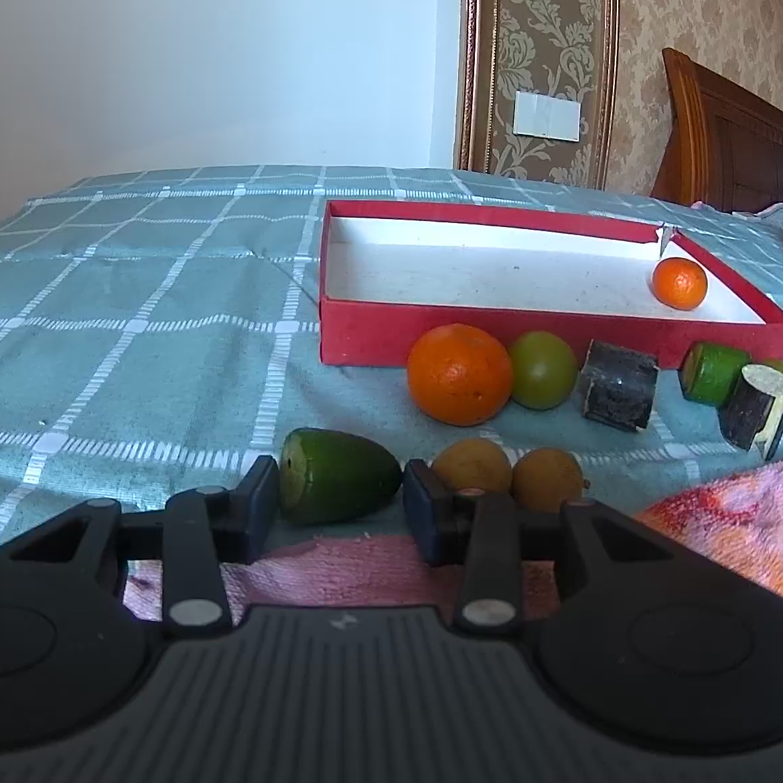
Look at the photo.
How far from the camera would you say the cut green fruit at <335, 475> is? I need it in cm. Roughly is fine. 14 centimetres
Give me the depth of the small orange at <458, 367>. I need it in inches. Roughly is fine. 7 inches
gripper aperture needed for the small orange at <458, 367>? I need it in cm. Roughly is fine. 4 centimetres
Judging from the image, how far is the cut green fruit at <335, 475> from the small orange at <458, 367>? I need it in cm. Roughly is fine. 7 centimetres
